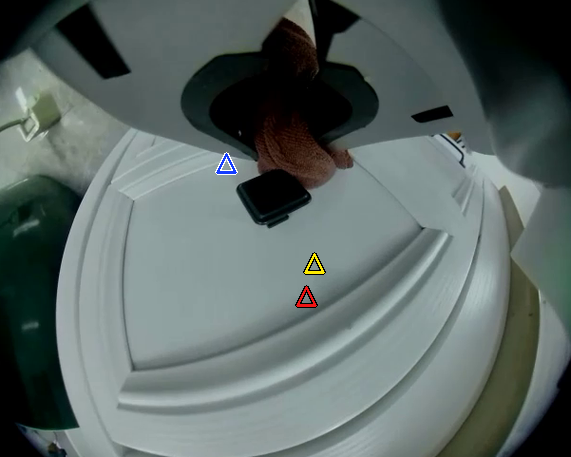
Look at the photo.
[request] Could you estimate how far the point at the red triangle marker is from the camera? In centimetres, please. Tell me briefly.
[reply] Around 5.8 centimeters.
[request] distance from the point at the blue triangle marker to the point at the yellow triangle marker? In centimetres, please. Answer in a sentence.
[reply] I'd say 9.9 centimeters.
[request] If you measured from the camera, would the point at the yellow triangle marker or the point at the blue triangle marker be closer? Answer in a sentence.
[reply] The point at the yellow triangle marker sits closer.
